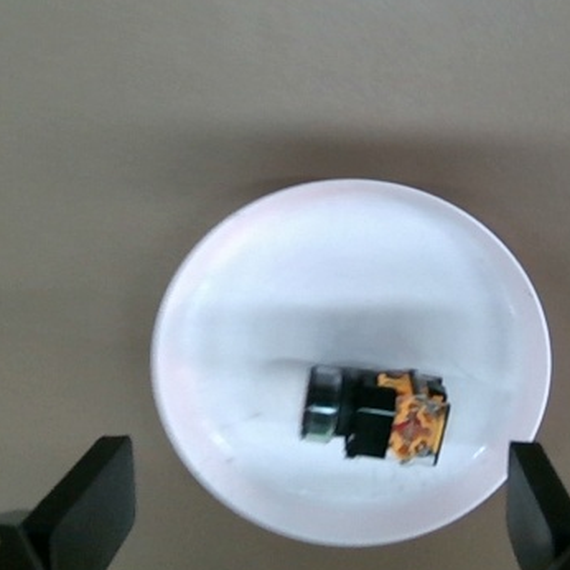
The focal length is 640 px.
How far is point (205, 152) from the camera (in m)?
0.296
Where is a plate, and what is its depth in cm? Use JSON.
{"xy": [331, 262], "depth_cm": 30.4}
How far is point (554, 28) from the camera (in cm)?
28.2
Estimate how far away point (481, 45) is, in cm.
28.4
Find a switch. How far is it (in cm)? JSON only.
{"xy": [376, 417], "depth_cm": 29.1}
